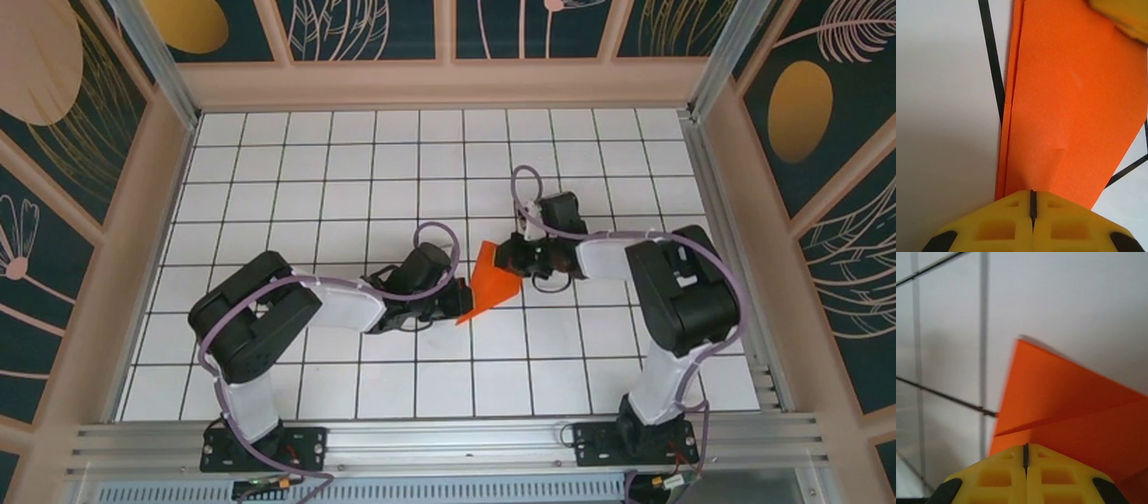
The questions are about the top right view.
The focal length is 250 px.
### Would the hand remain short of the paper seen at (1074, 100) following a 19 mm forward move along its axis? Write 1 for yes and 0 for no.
1

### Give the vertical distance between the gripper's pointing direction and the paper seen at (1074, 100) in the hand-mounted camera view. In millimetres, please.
29 up

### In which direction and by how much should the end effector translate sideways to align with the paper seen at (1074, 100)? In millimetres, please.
18 right

